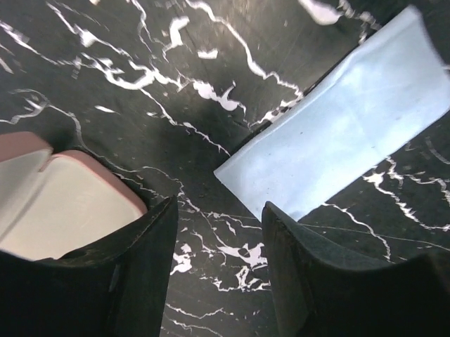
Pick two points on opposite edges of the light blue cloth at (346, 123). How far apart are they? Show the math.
Physical size ≈ 14.3 cm
Opposite edges: (245, 205), (436, 52)
Apparent size = √((436 - 245)² + (205 - 52)²) = 245 px
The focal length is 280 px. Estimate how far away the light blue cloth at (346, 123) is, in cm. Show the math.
Distance = focal length × physical size / apparent size = 280 × 14.3 / 245 = 16.3 cm
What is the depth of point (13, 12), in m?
0.15
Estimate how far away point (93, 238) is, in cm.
19.4
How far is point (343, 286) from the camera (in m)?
0.05
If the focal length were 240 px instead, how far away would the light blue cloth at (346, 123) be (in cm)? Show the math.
Distance = focal length × physical size / apparent size = 240 × 14.3 / 245 = 14.0 cm
